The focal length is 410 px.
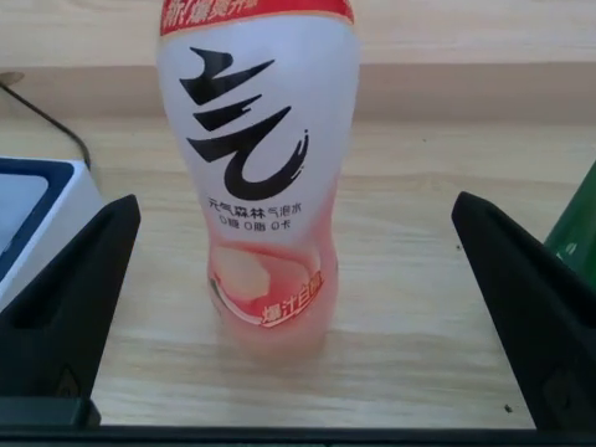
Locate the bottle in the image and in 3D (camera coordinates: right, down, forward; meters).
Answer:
[261,186], at (-0.012, -0.012, 0.133)

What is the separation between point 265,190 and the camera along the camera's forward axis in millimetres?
134

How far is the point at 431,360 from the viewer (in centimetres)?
22.0

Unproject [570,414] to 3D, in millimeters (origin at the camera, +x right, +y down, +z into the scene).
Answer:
(50, 35, 79)

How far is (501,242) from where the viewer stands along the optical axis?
0.102 meters

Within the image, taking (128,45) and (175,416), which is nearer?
(175,416)

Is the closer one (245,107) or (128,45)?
(245,107)

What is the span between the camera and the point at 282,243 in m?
0.156

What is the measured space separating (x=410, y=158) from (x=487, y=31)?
0.197 meters

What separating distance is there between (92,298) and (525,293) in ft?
0.311

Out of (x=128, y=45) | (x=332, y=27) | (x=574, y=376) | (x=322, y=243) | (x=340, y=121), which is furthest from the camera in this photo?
(x=128, y=45)

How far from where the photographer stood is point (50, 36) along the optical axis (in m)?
0.469

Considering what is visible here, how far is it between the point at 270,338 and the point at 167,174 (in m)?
0.199

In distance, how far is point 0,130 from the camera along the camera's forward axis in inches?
15.75

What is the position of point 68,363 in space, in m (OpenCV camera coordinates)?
(-0.045, 0.027, 0.076)

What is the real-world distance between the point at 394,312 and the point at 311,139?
0.148m

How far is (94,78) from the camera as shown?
1.604ft

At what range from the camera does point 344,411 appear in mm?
200
